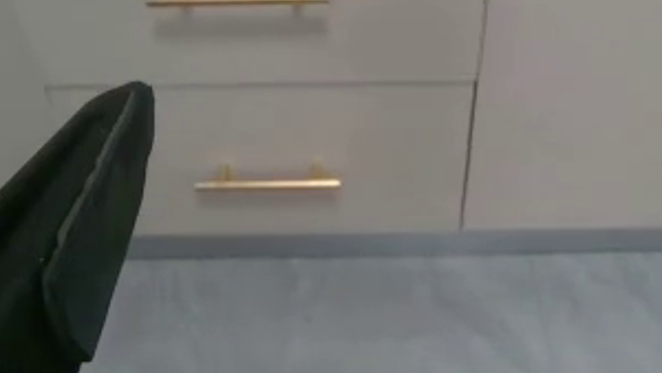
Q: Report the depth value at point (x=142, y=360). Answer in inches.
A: 32.0 inches
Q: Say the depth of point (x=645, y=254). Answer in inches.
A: 33.9 inches
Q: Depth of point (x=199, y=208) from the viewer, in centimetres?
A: 75.9 centimetres
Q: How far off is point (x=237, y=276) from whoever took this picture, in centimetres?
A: 87.4 centimetres
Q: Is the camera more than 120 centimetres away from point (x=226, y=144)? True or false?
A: false
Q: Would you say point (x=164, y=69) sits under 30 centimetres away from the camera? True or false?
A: false
